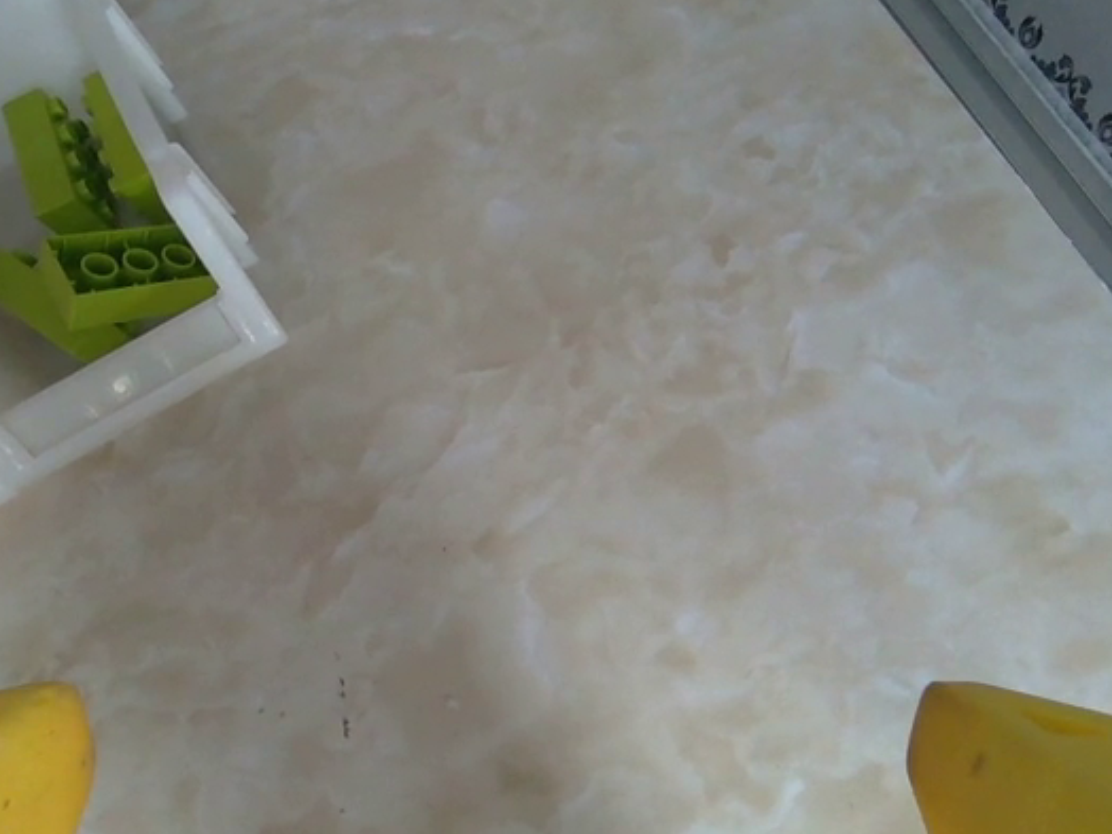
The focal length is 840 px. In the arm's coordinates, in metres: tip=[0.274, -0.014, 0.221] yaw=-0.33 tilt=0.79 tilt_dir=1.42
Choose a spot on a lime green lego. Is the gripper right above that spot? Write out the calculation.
Lime green lego: pixel (64, 177)
Where the gripper would land: (603, 698)
Offset right in the image ≈ -0.214 m
Offset up in the image ≈ 0.209 m
Image right, in the arm's axes = (cos(yaw), sin(yaw)) = (cos(-0.33), sin(-0.33)) = (0.946, -0.324)
Image up, in the arm's axes = (-sin(yaw), cos(yaw)) = (0.324, 0.946)
Move = offset right × image right + offset up × image up = -0.214 × (0.946, -0.324) + 0.209 × (0.324, 0.946) = (-0.135, 0.267) m
Goal = tip + move = (0.274, -0.014) + (-0.135, 0.267) = (0.139, 0.253) m
Length of the move = √((-0.135)² + 0.267²) = 0.299 m
Lined up (within 0.02 m)? 0.299 ≥ 0.02, so no
